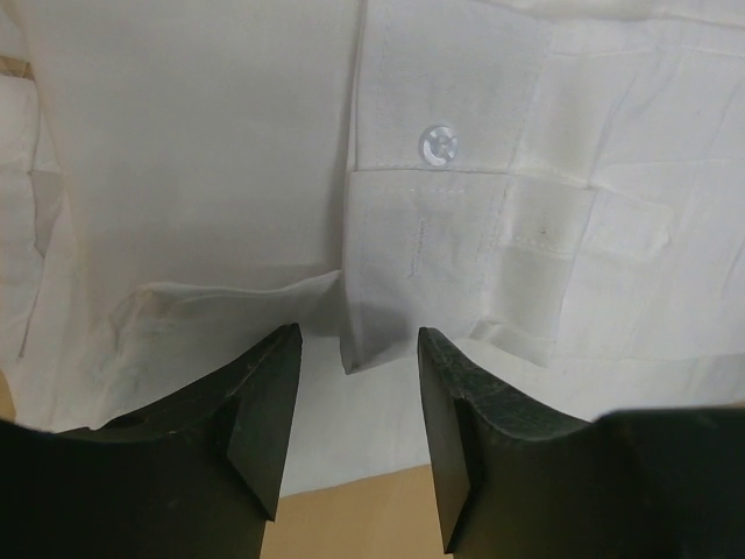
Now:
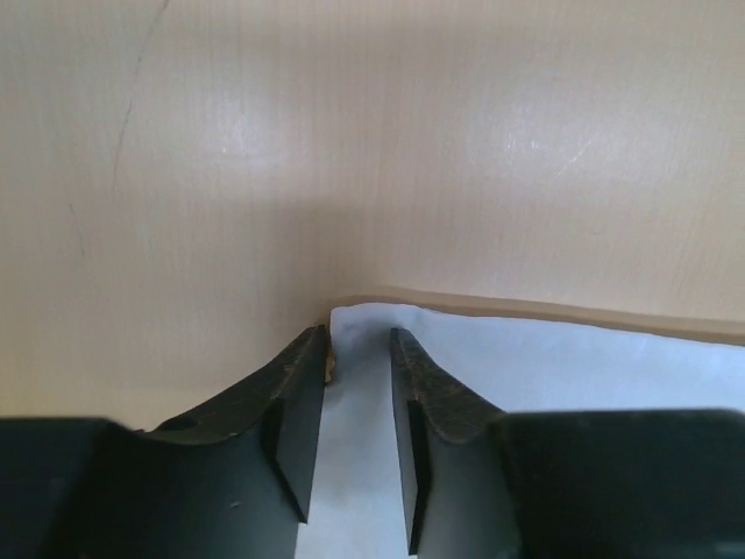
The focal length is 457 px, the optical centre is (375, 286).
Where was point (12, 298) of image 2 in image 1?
out of view
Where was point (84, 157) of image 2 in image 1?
out of view
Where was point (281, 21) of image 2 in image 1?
out of view
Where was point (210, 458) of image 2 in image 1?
on the gripper
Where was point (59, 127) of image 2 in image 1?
out of view
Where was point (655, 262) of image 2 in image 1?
out of view
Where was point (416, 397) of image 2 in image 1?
on the gripper
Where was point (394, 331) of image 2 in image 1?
on the gripper
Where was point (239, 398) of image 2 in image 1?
on the gripper
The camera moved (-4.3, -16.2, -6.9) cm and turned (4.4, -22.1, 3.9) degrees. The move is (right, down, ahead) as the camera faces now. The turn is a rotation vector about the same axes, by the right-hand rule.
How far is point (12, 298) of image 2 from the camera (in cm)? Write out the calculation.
Same point in image 1: out of view, so can't triangulate
Estimated depth ≈ 13.7 cm
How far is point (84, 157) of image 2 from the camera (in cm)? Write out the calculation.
Same point in image 1: out of view, so can't triangulate
Estimated depth ≈ 12.5 cm
